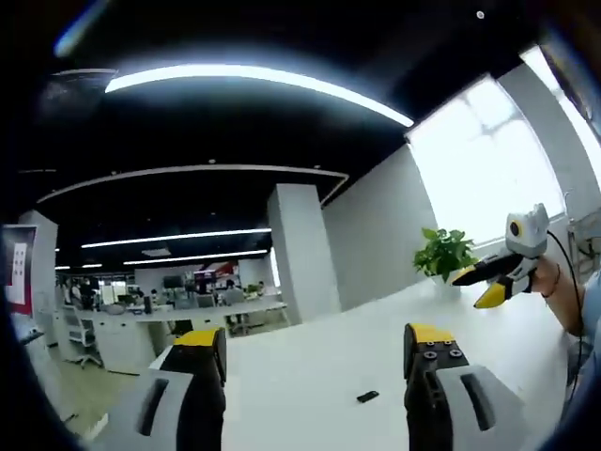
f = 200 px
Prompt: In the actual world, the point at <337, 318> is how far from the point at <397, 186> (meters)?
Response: From the point at <337, 318> to the point at <397, 186> it is 2.0 m.

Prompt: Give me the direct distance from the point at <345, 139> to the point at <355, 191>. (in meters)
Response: The direct distance between the point at <345, 139> and the point at <355, 191> works out to 1.0 m.

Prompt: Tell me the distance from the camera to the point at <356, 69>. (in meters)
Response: The range from the camera to the point at <356, 69> is 1.3 m.

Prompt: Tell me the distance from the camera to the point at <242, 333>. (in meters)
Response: The image puts the point at <242, 333> at a depth of 3.5 m.

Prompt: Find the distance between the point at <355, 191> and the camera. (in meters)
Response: From the lens, the point at <355, 191> is about 3.1 m away.

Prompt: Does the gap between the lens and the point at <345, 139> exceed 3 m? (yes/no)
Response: No

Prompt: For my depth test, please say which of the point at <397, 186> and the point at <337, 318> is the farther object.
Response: Seen from the camera, of the point at <397, 186> and the point at <337, 318> the further one is the point at <397, 186>.

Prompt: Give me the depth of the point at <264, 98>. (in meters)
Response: The point at <264, 98> lies at roughly 1.5 m from the camera.

